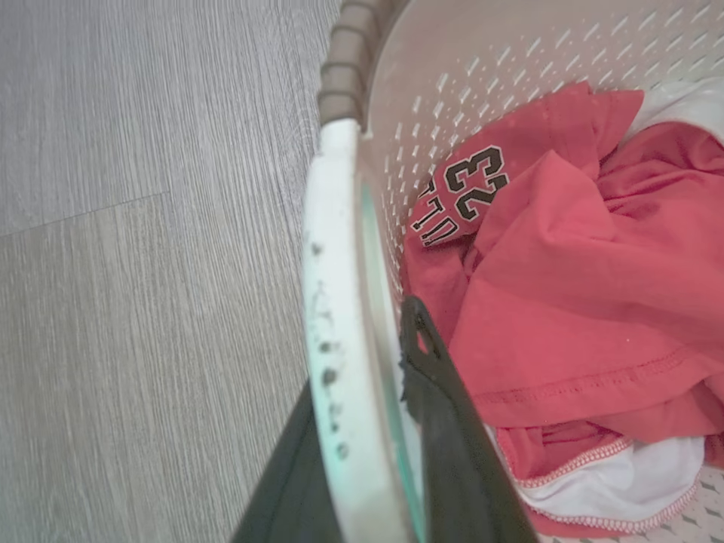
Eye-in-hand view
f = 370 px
How much farther from the viewer is the spot at pixel (225, 205) than the spot at pixel (464, 226)?
(1) 5.0 cm (2) 3.0 cm (3) 8.3 cm

(3) 8.3 cm

Quick one: depth of the spot at pixel (645, 138)?
(1) 72.7 cm (2) 17.7 cm (3) 147.2 cm (4) 35.9 cm

(2) 17.7 cm

checking depth order, the spot at pixel (564, 468) or the spot at pixel (143, 43) nearer the camera?
(1) the spot at pixel (143, 43) (2) the spot at pixel (564, 468)

(2) the spot at pixel (564, 468)

I'd like the distance from the camera to the spot at pixel (120, 384).
(1) 25.6 cm (2) 16.6 cm (3) 10.8 cm

(1) 25.6 cm

